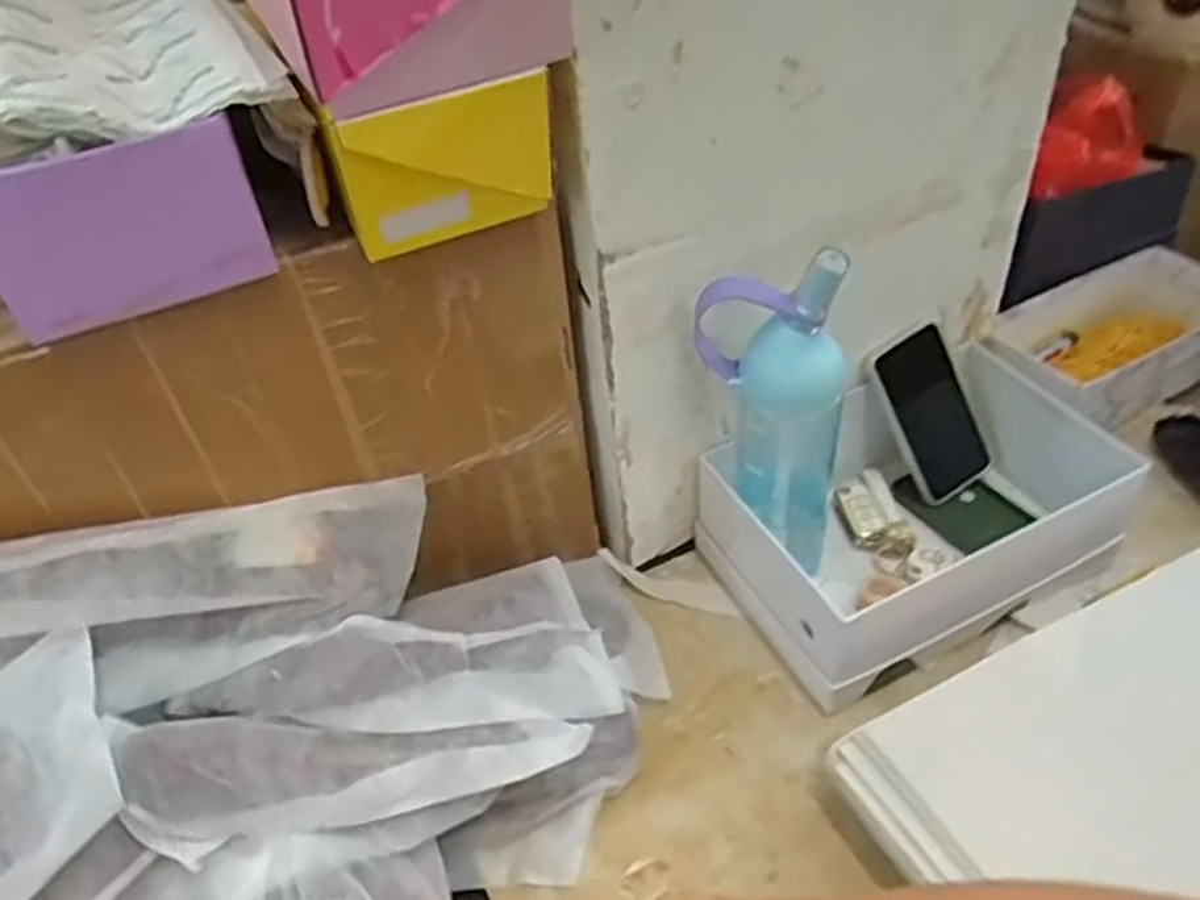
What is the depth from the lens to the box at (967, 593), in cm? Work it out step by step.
Edge pixels: (744, 614), (1094, 422)
Physical size parallel to the image plane ≈ 34.0 cm
Size in pixels = √((1094 - 744)² + (614 - 422)²) = 399 px
Focal length ≈ 890 px
Distance from the camera = focal length × physical size / size in pixels = 890 × 34.0 / 399 = 75.8 cm
